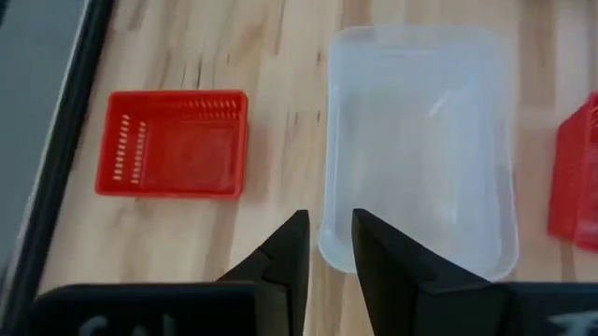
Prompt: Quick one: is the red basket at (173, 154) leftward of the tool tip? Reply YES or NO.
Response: YES

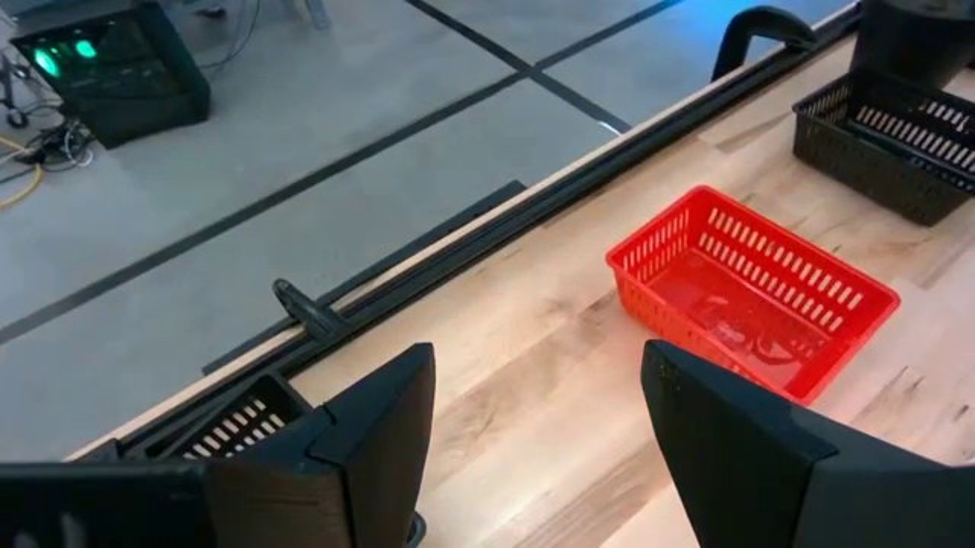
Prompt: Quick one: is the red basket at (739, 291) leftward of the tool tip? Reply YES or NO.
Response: NO

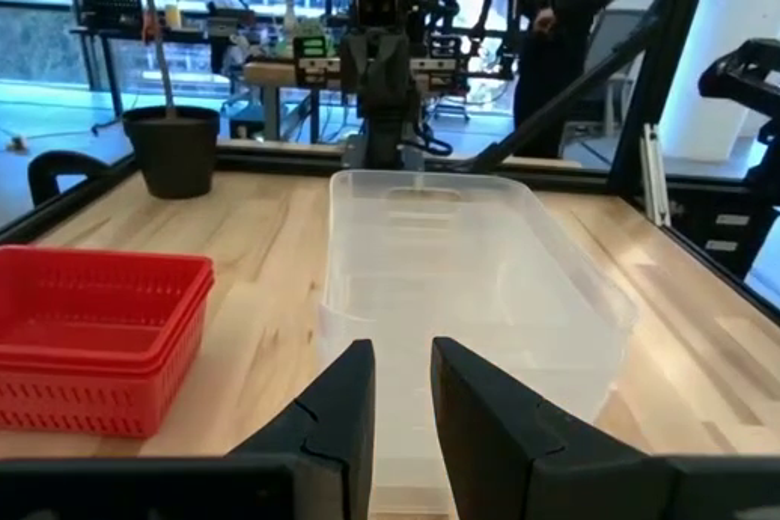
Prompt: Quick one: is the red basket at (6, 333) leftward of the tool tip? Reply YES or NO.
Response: YES

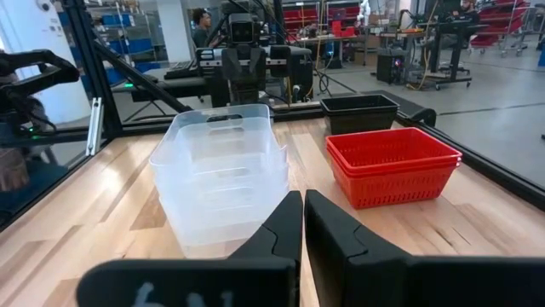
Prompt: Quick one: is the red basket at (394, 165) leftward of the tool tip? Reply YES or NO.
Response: NO

